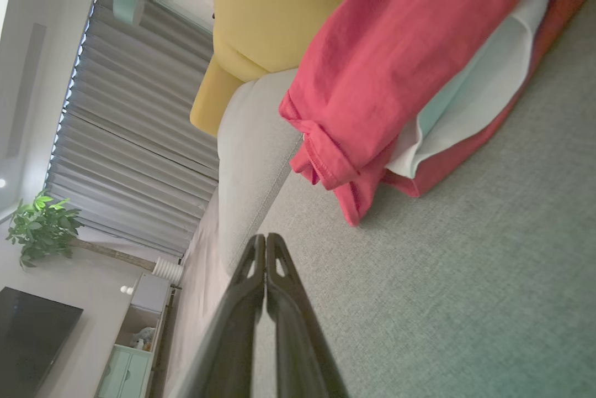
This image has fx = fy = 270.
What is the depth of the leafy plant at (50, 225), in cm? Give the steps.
Real size ≈ 72.5 cm
Endpoints: (7, 236), (76, 219)
Size in the image = √((76 - 7)² + (236 - 219)²) = 71 px
Distance = focal length × real size / size in the image = 270 × 72.5 / 71 = 275.7 cm
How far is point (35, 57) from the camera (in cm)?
276.9
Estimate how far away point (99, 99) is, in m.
3.191
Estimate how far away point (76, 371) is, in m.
2.222
